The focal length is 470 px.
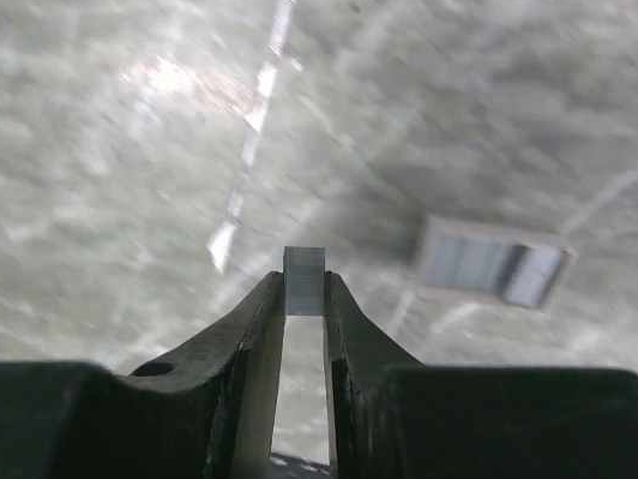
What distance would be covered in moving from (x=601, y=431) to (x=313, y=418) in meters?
0.224

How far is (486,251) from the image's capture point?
0.187m

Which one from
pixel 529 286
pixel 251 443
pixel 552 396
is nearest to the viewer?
pixel 552 396

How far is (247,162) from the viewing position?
17.4cm

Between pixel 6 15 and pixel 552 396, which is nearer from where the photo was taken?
pixel 552 396

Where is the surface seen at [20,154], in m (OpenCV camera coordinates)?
(-0.113, -0.032, 0.177)

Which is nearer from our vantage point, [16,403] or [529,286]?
[16,403]

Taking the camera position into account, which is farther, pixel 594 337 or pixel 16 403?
pixel 594 337

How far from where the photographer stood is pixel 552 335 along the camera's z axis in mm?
208

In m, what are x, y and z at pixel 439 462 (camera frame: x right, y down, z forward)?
(0.008, 0.014, 0.030)

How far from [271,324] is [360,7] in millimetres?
103

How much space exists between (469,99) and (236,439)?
134 mm

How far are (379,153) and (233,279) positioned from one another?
0.266ft

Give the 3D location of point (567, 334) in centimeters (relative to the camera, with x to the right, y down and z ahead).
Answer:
(10.9, 4.2, 20.7)

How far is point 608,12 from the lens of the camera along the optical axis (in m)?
0.144

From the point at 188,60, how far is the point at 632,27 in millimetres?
144

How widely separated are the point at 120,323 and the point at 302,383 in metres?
0.089

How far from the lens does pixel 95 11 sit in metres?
0.151

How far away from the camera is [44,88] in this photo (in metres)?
0.164

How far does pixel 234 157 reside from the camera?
174 mm

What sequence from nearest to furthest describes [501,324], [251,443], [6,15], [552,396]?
[552,396] < [251,443] < [6,15] < [501,324]

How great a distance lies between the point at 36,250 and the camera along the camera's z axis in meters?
0.198

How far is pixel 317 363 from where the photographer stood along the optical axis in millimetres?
222
